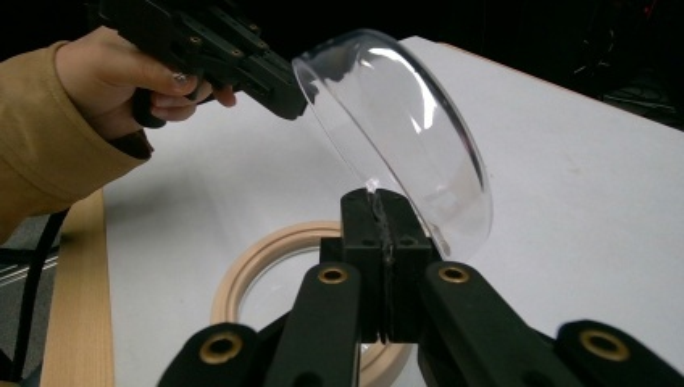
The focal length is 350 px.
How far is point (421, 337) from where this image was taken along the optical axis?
2.95 inches

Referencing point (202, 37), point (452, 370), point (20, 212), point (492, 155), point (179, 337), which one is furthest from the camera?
point (492, 155)

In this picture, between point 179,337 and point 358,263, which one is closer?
point 358,263

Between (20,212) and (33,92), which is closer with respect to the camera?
(33,92)

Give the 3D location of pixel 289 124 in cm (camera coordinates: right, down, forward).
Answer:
(-6.0, -7.9, 40.5)

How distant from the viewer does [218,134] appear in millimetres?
402

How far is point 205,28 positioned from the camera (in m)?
0.211

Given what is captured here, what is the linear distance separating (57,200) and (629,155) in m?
0.484

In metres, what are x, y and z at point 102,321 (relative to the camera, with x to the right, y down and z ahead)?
(-0.166, 0.090, 0.242)

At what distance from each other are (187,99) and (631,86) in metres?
1.892

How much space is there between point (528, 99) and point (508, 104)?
2.7cm

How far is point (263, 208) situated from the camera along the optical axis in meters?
0.308

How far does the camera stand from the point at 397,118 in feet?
0.342

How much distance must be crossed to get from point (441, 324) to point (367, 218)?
0.117ft

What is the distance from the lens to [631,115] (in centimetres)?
36.0

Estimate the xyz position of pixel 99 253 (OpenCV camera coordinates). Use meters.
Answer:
(-0.198, 0.050, 0.285)

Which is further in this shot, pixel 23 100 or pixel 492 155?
pixel 492 155

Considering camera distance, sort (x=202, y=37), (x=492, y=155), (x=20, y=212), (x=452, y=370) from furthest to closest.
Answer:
(x=492, y=155)
(x=20, y=212)
(x=202, y=37)
(x=452, y=370)

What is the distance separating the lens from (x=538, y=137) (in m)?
0.347

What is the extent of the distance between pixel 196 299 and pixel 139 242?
0.086 meters

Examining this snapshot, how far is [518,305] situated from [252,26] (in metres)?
0.261

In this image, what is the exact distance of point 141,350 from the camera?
0.222m

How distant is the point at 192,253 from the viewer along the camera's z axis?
0.277 meters
